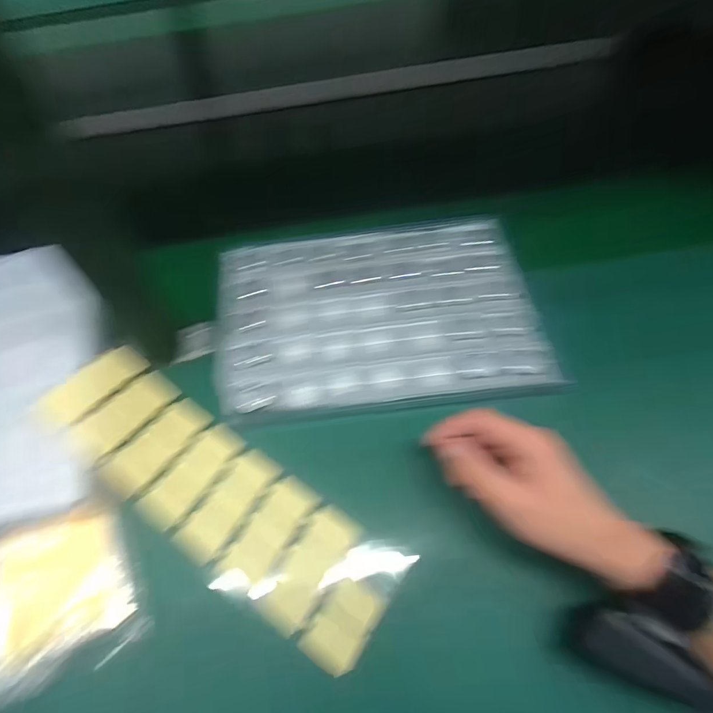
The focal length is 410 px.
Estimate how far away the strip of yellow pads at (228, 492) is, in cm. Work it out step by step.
Edges: (57, 386), (380, 620)
Actual size ≈ 33.1 cm
Size in pixels = sqrt((380 - 57)^2 + (620 - 386)^2) = 399 px
Depth = focal length * actual size / size in pixels = 410 * 33.1 / 399 = 34.0 cm
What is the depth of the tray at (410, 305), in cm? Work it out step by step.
Edges: (214, 343), (534, 305)
Actual size ≈ 33.8 cm
Size in pixels = sqrt((534 - 214)^2 + (343 - 305)^2) = 322 px
Depth = focal length * actual size / size in pixels = 410 * 33.8 / 322 = 43.0 cm
